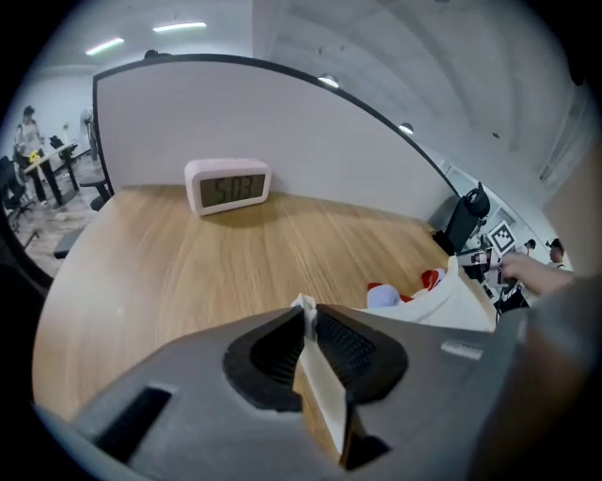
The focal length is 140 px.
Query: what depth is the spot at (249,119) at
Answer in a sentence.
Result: The spot at (249,119) appears at a camera distance of 19.4 centimeters.
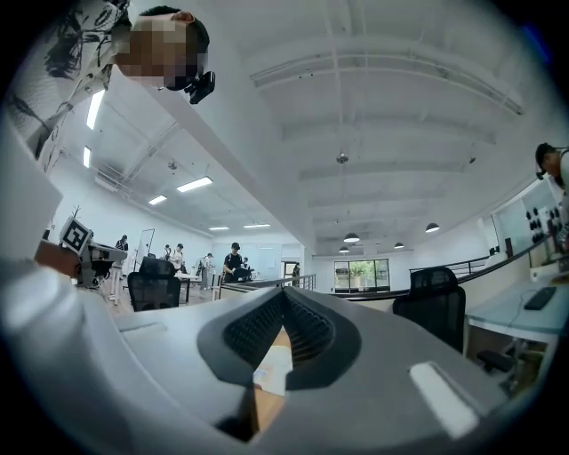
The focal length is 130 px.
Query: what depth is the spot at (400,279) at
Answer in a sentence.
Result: The spot at (400,279) appears at a camera distance of 445.7 centimeters.
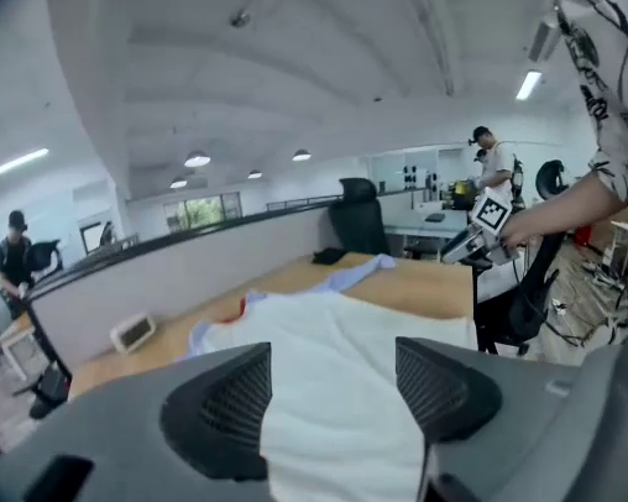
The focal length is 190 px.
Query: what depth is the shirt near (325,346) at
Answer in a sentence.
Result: The shirt near (325,346) appears at a camera distance of 38.2 centimeters.
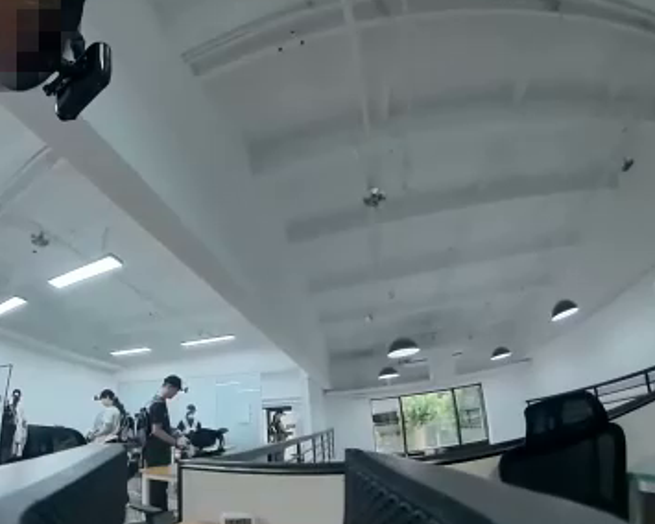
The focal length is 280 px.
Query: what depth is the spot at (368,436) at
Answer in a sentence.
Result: The spot at (368,436) appears at a camera distance of 507.3 centimeters.
